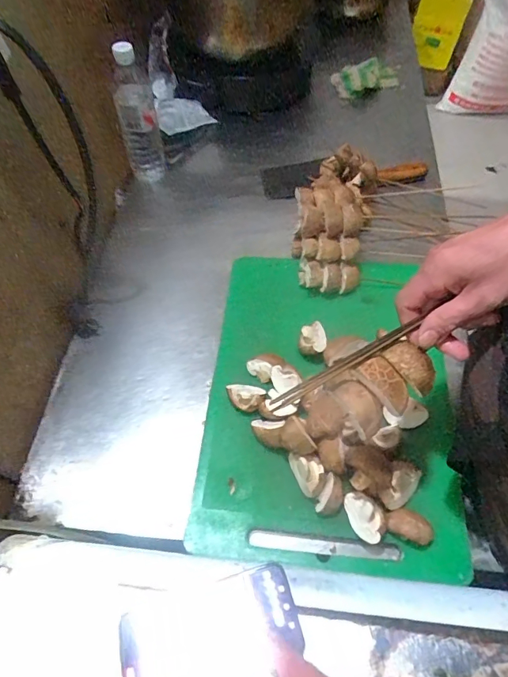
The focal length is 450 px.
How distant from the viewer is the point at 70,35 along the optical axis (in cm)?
62.1

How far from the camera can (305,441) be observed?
521mm

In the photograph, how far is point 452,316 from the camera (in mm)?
385

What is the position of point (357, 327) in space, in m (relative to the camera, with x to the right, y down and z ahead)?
(0.162, -0.017, 0.707)

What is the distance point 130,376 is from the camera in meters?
0.667

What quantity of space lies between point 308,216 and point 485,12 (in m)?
1.847

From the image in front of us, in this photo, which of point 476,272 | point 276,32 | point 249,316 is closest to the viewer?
point 476,272

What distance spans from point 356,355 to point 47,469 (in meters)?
0.447

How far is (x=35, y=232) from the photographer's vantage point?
692mm

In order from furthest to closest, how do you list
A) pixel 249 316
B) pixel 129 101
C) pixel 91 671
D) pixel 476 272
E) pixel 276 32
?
pixel 276 32 > pixel 129 101 > pixel 249 316 > pixel 91 671 > pixel 476 272

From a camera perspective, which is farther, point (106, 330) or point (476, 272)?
point (106, 330)

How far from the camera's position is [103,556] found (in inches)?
18.27

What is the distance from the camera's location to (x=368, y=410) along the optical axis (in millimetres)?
394

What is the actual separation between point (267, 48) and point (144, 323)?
0.666 metres

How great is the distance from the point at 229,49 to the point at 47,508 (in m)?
0.886

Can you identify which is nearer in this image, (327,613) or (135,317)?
(327,613)

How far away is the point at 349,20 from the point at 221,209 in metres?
0.698

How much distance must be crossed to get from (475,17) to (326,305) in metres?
2.012

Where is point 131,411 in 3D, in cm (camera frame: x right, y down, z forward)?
(-17.4, 10.4, 64.0)

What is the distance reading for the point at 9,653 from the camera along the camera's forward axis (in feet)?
1.367

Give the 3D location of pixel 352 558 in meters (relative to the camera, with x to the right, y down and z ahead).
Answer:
(0.115, 0.257, 0.525)

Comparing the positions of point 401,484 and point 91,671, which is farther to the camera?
point 401,484

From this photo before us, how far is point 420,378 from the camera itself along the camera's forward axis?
0.390 metres
